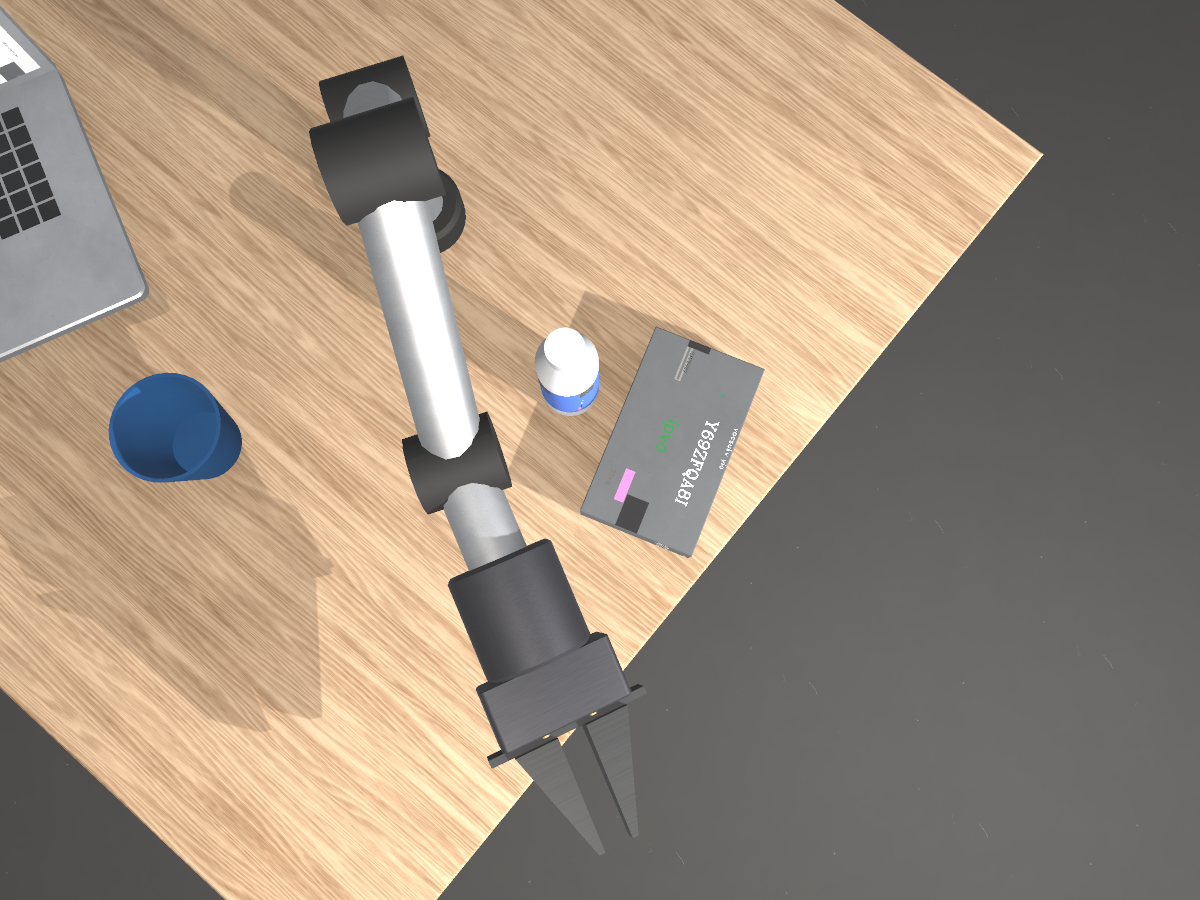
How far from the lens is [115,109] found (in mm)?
855

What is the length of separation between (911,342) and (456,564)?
991mm

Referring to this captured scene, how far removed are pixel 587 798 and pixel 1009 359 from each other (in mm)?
946

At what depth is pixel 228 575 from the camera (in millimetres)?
788

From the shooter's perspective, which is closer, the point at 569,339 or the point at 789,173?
the point at 569,339

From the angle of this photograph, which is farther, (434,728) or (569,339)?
(434,728)

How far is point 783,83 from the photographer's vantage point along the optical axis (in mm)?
858

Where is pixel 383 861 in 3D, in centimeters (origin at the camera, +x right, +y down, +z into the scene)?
(-17.1, 32.5, 75.2)

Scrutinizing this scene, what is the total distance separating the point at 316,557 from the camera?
0.79 meters

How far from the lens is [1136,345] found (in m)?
1.52

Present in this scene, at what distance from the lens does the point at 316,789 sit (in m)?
0.76

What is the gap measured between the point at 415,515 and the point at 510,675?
0.23 meters

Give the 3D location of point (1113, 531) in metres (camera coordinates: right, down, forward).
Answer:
(0.793, 0.126, 1.470)

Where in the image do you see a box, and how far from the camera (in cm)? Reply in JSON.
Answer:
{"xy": [672, 442], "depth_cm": 76.8}

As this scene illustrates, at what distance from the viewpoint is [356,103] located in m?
0.58

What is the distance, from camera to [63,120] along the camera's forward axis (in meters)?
0.84

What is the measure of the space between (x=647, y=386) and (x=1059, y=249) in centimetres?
107.9

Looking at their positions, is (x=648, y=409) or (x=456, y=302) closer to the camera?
(x=648, y=409)
